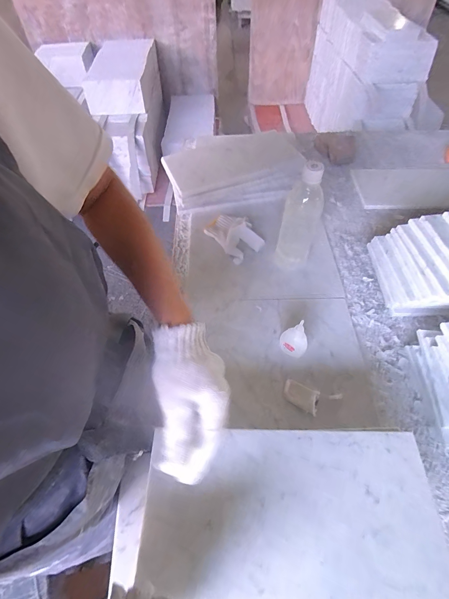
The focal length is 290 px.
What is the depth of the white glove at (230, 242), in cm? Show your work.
Edge pixels: (221, 215), (258, 252)
Real span ≈ 11.2 cm
Span in pixels = sqrt((258 - 221)^2 + (252 - 215)^2) = 52 px
Depth = focal length * real span / span in pixels = 290 * 11.2 / 52 = 62.5 cm
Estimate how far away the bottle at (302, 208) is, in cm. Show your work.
Edge pixels: (313, 160), (290, 269)
Real span ≈ 19.8 cm
Span in pixels = sqrt((313 - 290)^2 + (269 - 160)^2) = 111 px
Depth = focal length * real span / span in pixels = 290 * 19.8 / 111 = 51.7 cm
